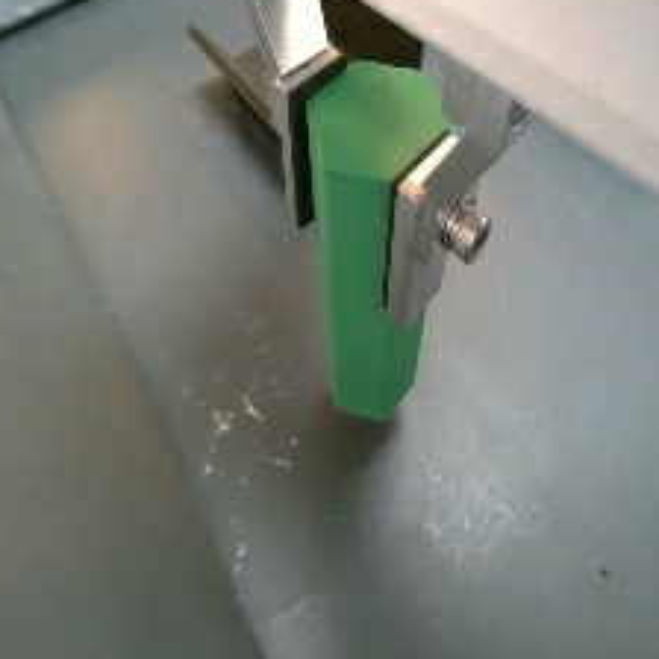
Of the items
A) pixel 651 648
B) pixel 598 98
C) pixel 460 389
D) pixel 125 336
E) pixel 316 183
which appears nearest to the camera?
pixel 598 98

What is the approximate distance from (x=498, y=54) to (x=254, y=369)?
0.594ft

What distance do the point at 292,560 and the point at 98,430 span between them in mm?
91

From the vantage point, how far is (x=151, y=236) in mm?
279

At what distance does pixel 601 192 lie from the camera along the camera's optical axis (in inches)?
10.89

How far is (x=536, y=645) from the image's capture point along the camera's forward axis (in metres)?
0.174

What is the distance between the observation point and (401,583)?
0.187 metres

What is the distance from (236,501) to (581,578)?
147 millimetres

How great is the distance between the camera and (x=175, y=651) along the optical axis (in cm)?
15.2

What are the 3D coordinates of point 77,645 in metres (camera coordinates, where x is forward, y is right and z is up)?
(0.137, -0.075, -0.071)

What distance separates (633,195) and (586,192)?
28 millimetres

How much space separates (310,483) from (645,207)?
0.235 meters

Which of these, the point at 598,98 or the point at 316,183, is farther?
the point at 316,183

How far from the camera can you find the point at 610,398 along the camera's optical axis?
21.8cm

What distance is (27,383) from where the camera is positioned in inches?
7.34

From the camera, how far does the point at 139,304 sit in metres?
0.257

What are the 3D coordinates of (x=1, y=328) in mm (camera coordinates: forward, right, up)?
(196, -140, 0)

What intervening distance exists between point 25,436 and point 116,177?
171 millimetres

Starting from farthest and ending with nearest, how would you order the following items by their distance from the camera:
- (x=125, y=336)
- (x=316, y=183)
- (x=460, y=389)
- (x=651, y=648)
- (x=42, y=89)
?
(x=42, y=89), (x=125, y=336), (x=460, y=389), (x=651, y=648), (x=316, y=183)

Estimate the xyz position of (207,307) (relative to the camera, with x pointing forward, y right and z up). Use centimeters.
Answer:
(25.4, -6.7, 0.9)

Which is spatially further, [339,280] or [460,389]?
[460,389]

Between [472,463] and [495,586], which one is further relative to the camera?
[472,463]

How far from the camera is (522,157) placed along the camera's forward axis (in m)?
0.294
